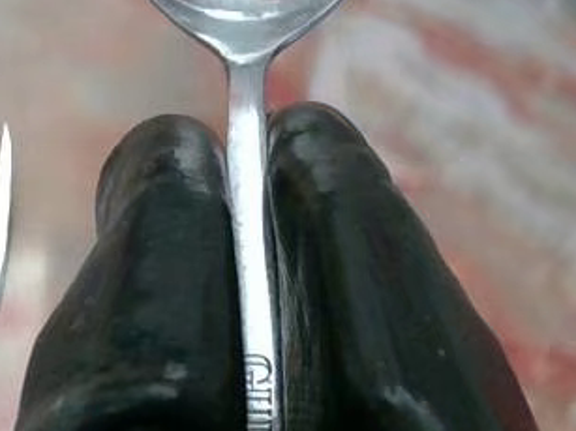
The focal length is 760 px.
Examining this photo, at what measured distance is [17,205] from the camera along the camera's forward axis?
0.192 meters

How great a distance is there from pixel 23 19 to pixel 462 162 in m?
0.156

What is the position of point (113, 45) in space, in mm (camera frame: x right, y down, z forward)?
(-59, -57, 251)

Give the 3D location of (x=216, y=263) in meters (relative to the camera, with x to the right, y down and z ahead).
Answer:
(-0.007, 0.004, 0.068)

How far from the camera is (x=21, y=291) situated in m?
0.175

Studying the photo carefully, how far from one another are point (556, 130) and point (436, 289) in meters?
0.244

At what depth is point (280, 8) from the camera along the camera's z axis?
11.8 cm

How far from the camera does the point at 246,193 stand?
9.4cm

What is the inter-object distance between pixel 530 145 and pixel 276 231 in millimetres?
215

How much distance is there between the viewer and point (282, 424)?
0.074 m

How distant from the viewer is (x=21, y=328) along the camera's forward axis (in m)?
0.169

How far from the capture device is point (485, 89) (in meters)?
0.298

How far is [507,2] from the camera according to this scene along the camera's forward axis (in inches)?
13.82

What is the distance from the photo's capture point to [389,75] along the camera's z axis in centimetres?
28.5

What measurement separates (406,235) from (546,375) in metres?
0.156

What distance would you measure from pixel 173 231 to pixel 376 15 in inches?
10.26

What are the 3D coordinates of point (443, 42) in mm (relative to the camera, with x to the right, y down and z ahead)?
(62, -69, 312)

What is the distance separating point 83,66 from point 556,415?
0.173m
